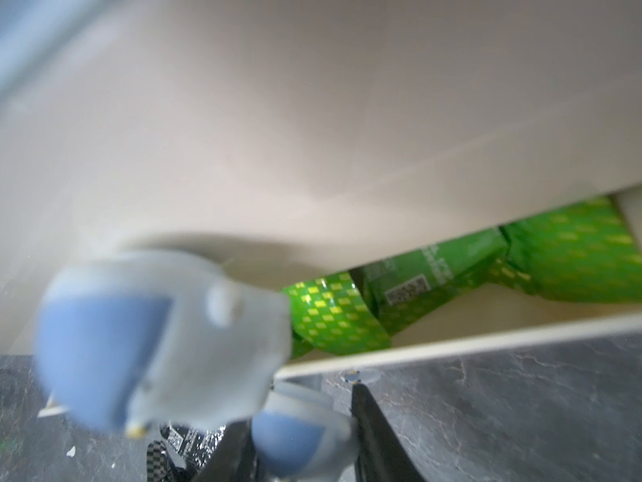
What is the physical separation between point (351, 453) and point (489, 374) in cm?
9.8

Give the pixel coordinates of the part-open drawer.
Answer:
(514, 338)

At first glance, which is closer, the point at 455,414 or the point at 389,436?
the point at 389,436

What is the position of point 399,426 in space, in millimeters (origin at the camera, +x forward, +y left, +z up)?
(140, -40, -88)

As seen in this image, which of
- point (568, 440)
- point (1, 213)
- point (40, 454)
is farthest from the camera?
point (40, 454)

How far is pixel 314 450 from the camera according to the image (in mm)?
66

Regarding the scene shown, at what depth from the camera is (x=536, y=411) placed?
12.6 centimetres

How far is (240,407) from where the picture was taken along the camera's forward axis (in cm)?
4.8

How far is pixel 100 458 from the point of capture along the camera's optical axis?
204 millimetres

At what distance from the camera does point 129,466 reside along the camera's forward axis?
7.57 inches

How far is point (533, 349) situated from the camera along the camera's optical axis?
133 millimetres

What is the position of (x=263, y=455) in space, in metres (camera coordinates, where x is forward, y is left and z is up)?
(0.067, 0.014, -0.050)

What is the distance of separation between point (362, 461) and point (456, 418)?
3.40 inches

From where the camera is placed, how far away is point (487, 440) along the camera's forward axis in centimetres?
12.8

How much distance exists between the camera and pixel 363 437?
73mm

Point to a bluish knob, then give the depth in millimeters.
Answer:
(301,434), 66 millimeters

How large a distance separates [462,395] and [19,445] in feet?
1.277

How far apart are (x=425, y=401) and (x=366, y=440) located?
0.279 ft

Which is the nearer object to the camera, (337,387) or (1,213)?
(1,213)
